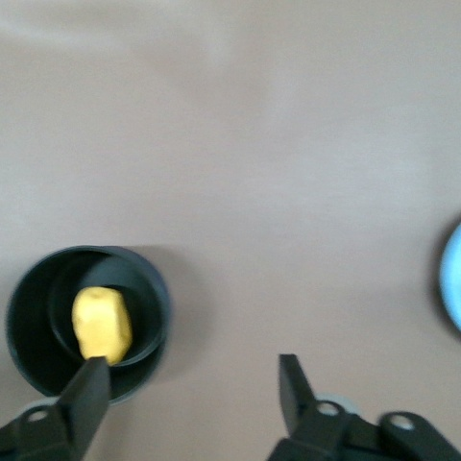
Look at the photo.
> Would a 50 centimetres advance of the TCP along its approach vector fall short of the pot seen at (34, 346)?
No
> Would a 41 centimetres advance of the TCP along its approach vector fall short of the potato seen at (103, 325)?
No
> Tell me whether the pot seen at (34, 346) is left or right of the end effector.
Left
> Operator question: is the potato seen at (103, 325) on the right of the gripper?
No
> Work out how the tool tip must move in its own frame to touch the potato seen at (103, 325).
11.4 centimetres to the left; 7.3 centimetres down; 24.4 centimetres forward
